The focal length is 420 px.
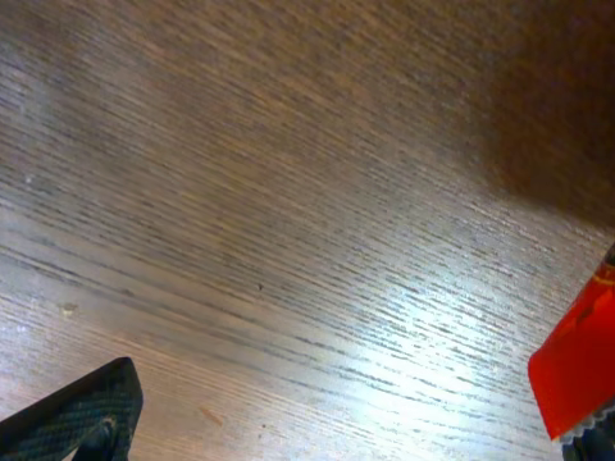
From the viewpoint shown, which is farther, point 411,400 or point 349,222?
point 411,400

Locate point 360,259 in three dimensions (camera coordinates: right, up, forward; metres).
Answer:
(0.016, -0.009, 0.124)

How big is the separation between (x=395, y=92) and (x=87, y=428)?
0.096m

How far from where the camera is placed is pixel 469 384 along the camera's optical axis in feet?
0.478

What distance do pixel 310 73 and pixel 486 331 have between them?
3.85 inches

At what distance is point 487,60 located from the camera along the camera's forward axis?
3.68 inches

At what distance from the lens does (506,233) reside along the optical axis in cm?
11.5

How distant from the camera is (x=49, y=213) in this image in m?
0.126

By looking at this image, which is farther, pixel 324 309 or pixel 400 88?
pixel 324 309

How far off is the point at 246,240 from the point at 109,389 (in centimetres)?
5.2

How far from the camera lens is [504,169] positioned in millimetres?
106

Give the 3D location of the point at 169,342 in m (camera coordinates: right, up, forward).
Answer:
(-0.047, -0.039, 0.148)

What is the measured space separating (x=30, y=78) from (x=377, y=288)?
10.7cm

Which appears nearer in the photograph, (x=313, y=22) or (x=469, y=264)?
(x=313, y=22)

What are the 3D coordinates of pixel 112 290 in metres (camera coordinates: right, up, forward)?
(-0.062, -0.019, 0.138)

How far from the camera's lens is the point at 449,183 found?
0.358ft

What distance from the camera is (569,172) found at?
0.104 metres

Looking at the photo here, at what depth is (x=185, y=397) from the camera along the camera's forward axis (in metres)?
0.162

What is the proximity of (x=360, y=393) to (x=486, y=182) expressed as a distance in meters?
0.091

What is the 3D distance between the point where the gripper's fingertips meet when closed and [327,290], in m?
0.039

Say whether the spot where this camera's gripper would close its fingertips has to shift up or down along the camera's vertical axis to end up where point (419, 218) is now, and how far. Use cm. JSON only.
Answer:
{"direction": "up", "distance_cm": 3.7}

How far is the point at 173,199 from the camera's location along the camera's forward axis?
0.393 ft

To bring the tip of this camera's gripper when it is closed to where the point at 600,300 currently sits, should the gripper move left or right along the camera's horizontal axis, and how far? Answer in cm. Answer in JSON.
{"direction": "right", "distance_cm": 5.2}

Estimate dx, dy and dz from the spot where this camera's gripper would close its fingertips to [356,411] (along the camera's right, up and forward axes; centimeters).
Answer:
(1.1, -3.5, 6.3)

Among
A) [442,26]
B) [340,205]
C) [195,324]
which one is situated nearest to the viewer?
[442,26]

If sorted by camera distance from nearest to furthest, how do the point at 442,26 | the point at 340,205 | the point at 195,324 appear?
the point at 442,26, the point at 340,205, the point at 195,324

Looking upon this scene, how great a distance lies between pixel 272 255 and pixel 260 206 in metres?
0.016
